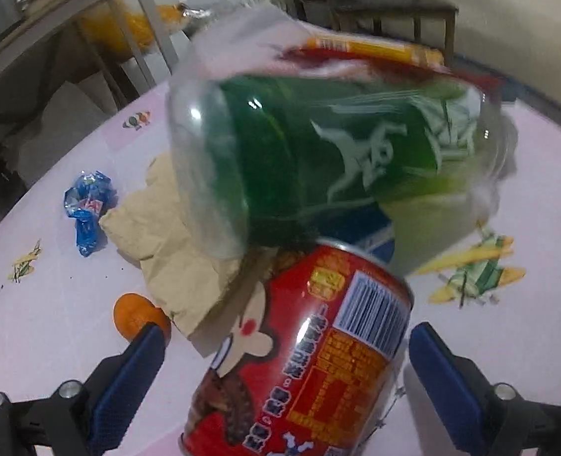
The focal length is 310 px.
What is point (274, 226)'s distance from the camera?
10.1cm

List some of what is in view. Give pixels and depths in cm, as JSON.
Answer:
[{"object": "green-labelled plastic bottle", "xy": [333, 157], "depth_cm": 10.0}]

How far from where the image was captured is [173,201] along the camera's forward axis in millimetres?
218

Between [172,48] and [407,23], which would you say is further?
[407,23]

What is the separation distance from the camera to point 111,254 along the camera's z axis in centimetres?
22.6

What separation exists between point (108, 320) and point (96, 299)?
0.027 m

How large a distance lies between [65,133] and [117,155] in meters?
0.969

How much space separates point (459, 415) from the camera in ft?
0.208

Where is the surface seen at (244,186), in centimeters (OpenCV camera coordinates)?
(-1.1, -1.2, 8.9)

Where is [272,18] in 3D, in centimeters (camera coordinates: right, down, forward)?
(-0.7, -16.6, 20.2)

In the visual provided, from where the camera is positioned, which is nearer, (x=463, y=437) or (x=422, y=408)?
(x=463, y=437)

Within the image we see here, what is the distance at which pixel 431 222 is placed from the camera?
0.570 feet

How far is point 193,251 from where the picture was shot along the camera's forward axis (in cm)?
18.1

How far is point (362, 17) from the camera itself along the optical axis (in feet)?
2.375

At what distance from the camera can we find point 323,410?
7.9cm

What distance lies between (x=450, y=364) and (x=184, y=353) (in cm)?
14.2

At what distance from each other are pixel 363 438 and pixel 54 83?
1.769m

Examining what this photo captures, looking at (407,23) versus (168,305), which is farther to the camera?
(407,23)
